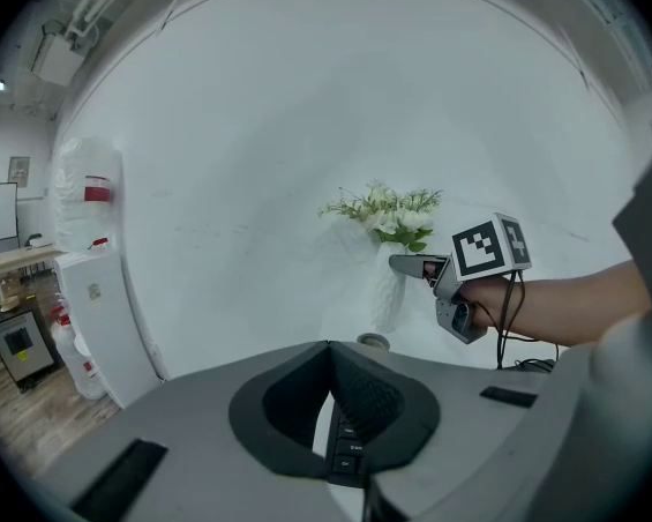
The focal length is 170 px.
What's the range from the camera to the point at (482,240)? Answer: 16.5 cm.
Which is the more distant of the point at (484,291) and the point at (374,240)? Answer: The point at (374,240).
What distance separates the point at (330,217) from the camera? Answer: 40.7 cm.
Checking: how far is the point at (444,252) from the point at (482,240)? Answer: 24.7 cm.
